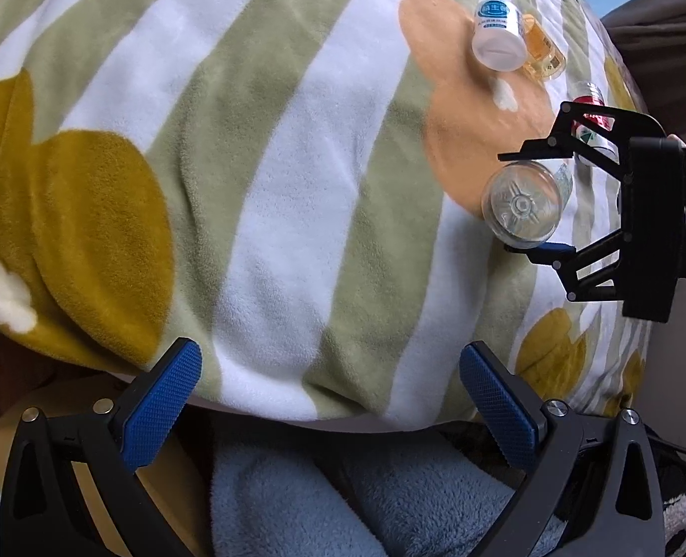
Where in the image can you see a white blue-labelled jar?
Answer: (499, 34)
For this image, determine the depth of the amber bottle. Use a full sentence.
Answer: Along the camera's viewing axis, the amber bottle is 24.7 cm out.
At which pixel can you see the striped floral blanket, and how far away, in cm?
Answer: (257, 174), 17.9 cm
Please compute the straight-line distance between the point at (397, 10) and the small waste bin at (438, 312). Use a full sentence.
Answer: The camera can't see the small waste bin from here.
